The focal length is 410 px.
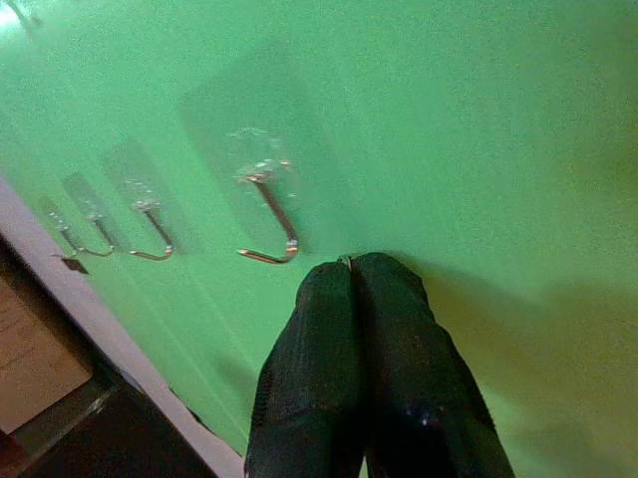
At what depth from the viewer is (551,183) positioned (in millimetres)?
67

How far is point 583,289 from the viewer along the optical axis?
0.246ft

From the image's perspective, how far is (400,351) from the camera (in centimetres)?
6.8

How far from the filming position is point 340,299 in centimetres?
8.4

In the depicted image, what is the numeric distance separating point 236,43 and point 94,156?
12.9cm

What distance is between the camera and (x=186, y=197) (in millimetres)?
148

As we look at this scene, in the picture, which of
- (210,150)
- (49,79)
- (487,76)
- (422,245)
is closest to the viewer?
(487,76)

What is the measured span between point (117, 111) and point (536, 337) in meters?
0.150

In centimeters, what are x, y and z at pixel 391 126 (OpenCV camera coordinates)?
(1.4, -2.1, 7.9)

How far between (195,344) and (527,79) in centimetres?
25.9

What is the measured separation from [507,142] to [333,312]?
0.043m

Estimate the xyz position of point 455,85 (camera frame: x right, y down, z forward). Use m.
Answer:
(0.023, -0.025, 0.067)

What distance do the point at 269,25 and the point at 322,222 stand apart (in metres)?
0.048

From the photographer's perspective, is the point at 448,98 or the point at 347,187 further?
the point at 347,187

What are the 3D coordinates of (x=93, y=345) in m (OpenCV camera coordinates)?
(-0.461, 0.231, 0.828)

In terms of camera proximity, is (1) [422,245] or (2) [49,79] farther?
(2) [49,79]

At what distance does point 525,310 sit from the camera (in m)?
0.085

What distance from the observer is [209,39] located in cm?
9.6

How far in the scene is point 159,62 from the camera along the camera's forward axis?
11.2 centimetres

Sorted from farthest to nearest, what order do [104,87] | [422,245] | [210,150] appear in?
[104,87]
[210,150]
[422,245]

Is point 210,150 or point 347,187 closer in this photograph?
point 347,187

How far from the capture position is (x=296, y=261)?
12.4 cm

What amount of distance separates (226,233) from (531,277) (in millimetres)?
99
